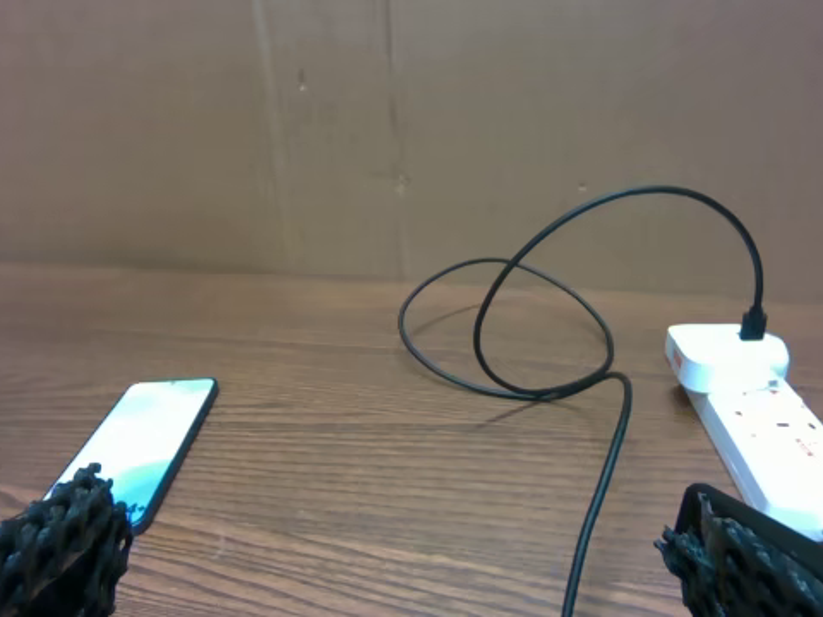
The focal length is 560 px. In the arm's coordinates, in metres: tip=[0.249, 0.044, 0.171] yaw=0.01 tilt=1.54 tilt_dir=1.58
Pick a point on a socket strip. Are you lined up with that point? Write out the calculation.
Socket strip: at (772, 436)
Going straight down, the gripper lands: below the picture
Gap right in the picture ≈ 0.215 m
Gap up in the picture ≈ 0.200 m
Picture right, in the arm's axes = (cos(yaw), sin(yaw)) = (cos(0.01), sin(0.01)) = (1.000, 0.010)
Picture up, in the arm's axes = (-sin(yaw), cos(yaw)) = (-0.010, 1.000)
Move = gap right × picture right + gap up × picture up = 0.215 × (1.000, 0.010) + 0.200 × (-0.010, 1.000) = (0.213, 0.202) m
Goal = tip + move = (0.249, 0.044) + (0.213, 0.202) = (0.462, 0.246) m
Distance to move = √(0.213² + 0.202²) = 0.294 m
Lined up (within 0.02 m)? 0.294 ≥ 0.02, so no
